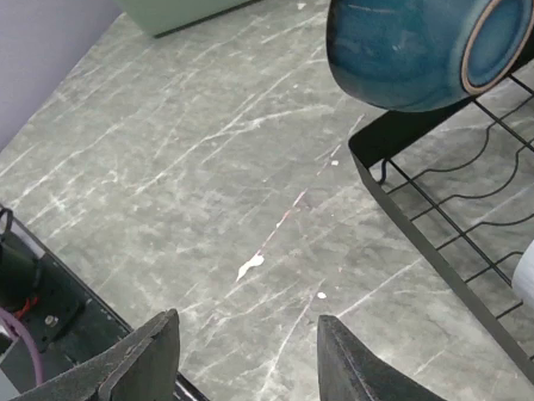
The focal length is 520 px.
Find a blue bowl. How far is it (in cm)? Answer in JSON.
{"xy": [426, 29], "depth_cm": 25.2}
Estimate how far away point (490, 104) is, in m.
0.472
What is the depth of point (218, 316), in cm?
49.5
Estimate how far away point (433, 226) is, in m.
0.438
